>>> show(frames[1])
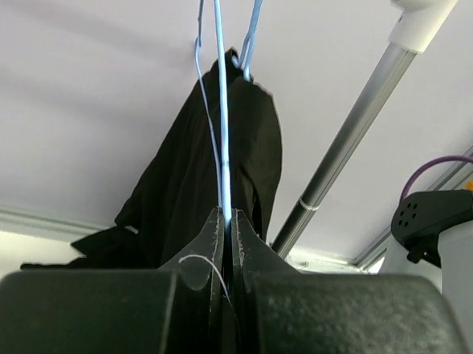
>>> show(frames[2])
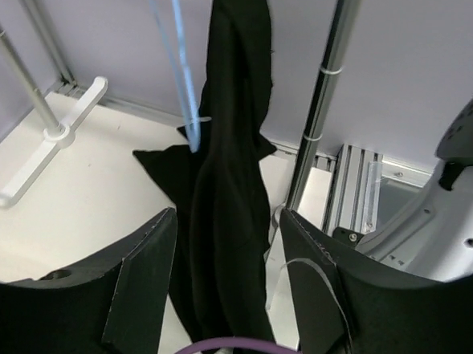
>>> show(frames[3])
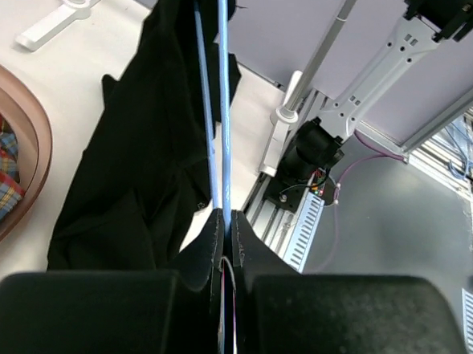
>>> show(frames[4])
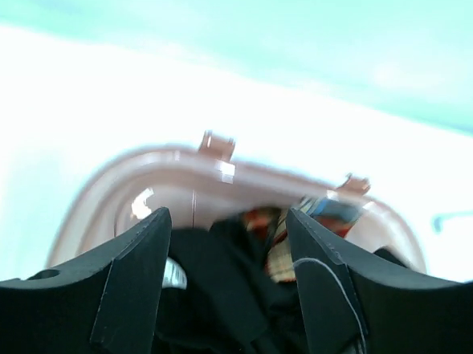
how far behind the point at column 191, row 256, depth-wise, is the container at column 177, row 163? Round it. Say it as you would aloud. five centimetres
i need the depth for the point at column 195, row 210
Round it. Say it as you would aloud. thirty-nine centimetres
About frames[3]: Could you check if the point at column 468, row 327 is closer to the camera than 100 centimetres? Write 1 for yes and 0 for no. 1
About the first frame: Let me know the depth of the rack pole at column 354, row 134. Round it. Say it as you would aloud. twenty-six centimetres
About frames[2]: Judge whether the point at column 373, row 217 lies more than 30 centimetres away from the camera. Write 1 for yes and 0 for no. 1
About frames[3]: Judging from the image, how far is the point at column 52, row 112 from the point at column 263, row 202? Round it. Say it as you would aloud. forty-one centimetres
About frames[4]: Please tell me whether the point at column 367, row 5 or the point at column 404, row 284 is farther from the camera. the point at column 367, row 5
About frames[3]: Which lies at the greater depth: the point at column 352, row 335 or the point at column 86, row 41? the point at column 86, row 41
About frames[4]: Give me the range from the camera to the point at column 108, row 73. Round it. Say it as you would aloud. forty-three centimetres
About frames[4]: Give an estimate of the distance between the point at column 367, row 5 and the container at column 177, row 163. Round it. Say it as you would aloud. twenty-nine centimetres
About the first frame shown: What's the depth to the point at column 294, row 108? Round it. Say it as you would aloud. fifty-one centimetres
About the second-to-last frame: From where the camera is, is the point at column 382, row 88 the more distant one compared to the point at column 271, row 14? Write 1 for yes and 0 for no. 0
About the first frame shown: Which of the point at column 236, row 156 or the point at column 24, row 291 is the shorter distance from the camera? the point at column 24, row 291
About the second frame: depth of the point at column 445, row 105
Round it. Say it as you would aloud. fifty-six centimetres
